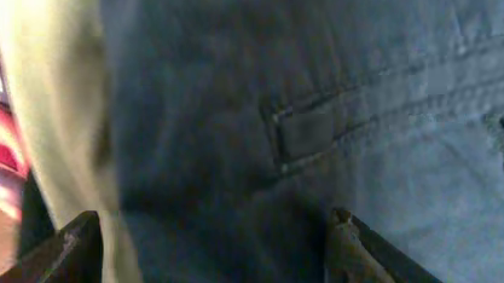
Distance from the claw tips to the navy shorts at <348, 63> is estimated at 0.062 m.
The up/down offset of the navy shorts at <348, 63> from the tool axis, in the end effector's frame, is 0.034 m up.
